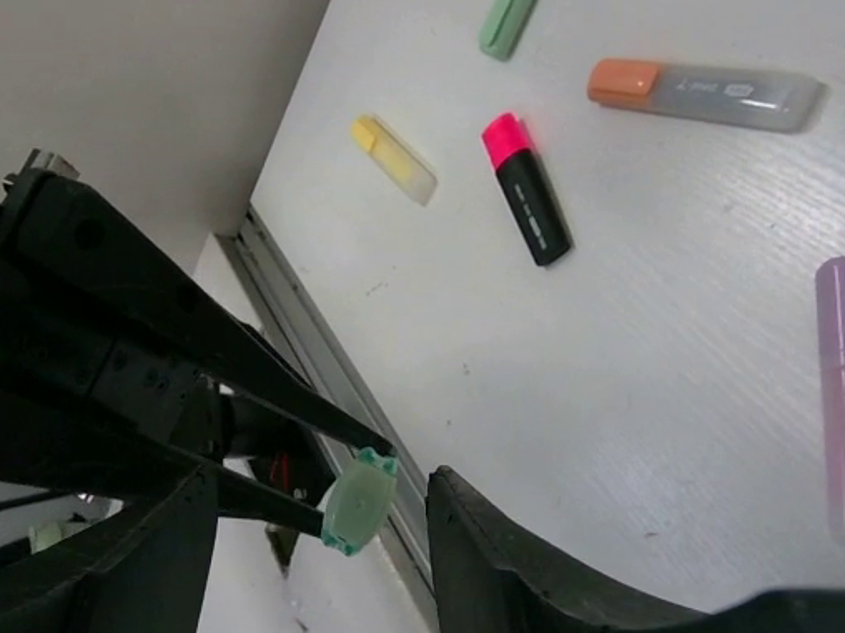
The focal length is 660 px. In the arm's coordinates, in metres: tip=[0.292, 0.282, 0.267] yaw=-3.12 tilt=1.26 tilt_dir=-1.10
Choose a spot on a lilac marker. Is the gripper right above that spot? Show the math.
Lilac marker: pixel (839, 278)
Where the gripper would land: (779, 489)
Offset right in the picture ≈ 0.038 m
Offset up in the picture ≈ 0.084 m
Picture right, in the arm's axes = (cos(yaw), sin(yaw)) = (cos(-3.12), sin(-3.12)) = (-1.000, -0.022)
Picture up, in the arm's axes = (-sin(yaw), cos(yaw)) = (0.022, -1.000)
Move = offset right · picture right + offset up · picture up = 0.038 · (-1.000, -0.022) + 0.084 · (0.022, -1.000) = (-0.036, -0.085) m
Goal = tip + move = (0.292, 0.282) + (-0.036, -0.085) = (0.256, 0.197) m
Distance to move = √((-0.036)² + (-0.085)²) = 0.092 m
Lined up (within 0.02 m)? 0.092 ≥ 0.02, so no
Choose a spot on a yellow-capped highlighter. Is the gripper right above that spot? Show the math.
Yellow-capped highlighter: pixel (385, 148)
Where the gripper would land: (779, 489)
Offset right in the picture ≈ -0.249 m
Offset up in the picture ≈ 0.273 m
Picture right, in the arm's axes = (cos(yaw), sin(yaw)) = (cos(-3.12), sin(-3.12)) = (-1.000, -0.022)
Picture up, in the arm's axes = (-sin(yaw), cos(yaw)) = (0.022, -1.000)
Move = offset right · picture right + offset up · picture up = -0.249 · (-1.000, -0.022) + 0.273 · (0.022, -1.000) = (0.255, -0.268) m
Goal = tip + move = (0.292, 0.282) + (0.255, -0.268) = (0.547, 0.014) m
Distance to move = √(0.255² + (-0.268)²) = 0.370 m
Lined up (within 0.02 m)? 0.370 ≥ 0.02, so no
